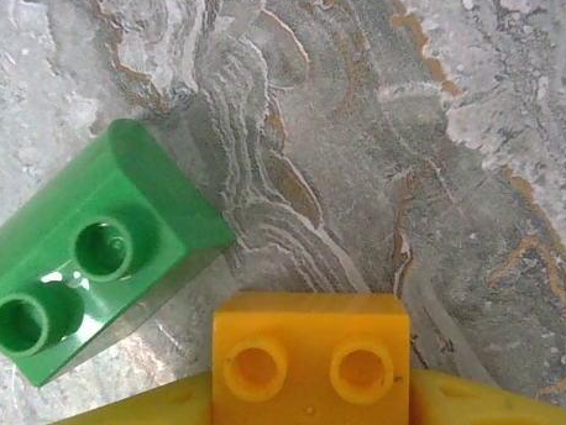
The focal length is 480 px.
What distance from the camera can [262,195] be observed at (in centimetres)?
9.6

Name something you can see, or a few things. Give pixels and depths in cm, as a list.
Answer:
- yellow-orange brick (312, 397): 7.7 cm
- green brick (92, 248): 6.9 cm

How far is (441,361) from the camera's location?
92 mm

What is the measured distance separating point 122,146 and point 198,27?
33mm

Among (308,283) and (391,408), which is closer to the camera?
(391,408)

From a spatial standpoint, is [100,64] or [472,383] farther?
[100,64]

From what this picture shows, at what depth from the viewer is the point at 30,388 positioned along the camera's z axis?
10.4 cm

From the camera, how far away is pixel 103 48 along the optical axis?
101mm

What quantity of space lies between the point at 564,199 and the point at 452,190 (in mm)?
21

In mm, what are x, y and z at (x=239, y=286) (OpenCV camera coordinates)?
(-9, 15, 97)

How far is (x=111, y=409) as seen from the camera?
7.6cm

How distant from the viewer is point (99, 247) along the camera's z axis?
0.070m

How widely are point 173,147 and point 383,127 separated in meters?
0.042

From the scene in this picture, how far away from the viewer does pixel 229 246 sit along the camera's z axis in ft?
0.310

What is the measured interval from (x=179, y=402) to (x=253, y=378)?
12 mm

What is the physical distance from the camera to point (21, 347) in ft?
0.229

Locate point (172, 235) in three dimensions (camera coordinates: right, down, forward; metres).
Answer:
(-0.015, 0.003, 0.069)
